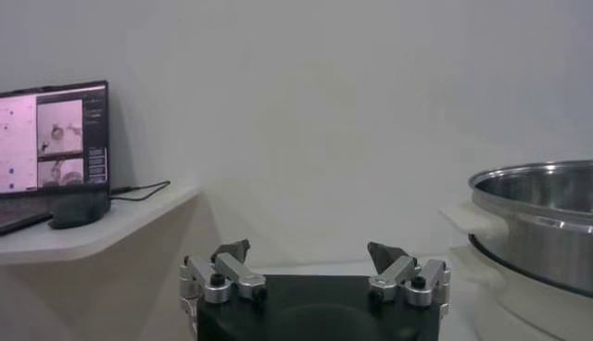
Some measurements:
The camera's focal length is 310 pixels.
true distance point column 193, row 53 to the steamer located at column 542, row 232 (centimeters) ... 67
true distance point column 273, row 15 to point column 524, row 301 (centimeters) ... 63
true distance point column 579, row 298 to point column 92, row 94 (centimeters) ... 86
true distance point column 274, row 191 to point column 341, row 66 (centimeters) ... 30
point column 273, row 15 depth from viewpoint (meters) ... 0.63
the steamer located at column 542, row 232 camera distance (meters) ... 0.28
